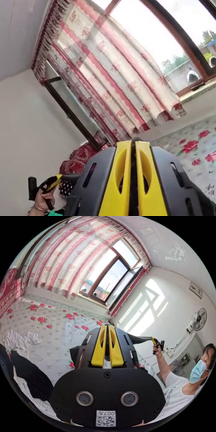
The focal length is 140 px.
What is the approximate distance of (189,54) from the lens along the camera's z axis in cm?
159.7

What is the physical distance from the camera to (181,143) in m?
1.530

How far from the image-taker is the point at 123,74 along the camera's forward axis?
6.285 feet

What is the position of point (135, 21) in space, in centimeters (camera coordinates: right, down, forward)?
(32.4, -115.0, 174.1)

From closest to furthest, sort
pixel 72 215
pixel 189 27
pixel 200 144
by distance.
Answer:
1. pixel 72 215
2. pixel 200 144
3. pixel 189 27

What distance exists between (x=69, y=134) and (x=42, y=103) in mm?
784

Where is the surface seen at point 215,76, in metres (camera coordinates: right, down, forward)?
(1.265, -0.456, 1.460)

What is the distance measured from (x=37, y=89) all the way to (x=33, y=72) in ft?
1.395

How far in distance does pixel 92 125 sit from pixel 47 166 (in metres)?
1.067

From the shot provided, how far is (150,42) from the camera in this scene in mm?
1784

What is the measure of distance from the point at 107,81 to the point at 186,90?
110.6cm

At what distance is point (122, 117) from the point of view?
222.0 cm

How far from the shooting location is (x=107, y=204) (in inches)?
2.36

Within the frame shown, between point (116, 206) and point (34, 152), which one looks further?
point (34, 152)

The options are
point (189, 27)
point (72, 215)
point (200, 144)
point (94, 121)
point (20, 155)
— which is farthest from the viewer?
point (94, 121)

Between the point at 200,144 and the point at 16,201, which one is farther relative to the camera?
the point at 16,201

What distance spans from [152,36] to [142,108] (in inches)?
38.57

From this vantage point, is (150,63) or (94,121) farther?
(94,121)

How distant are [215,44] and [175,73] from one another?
0.666 metres

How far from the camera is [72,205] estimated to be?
0.203 feet

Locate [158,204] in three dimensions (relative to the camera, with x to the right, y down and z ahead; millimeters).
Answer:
(24, 46, 56)

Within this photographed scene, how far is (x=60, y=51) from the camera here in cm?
231.2

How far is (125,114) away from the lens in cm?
217.7
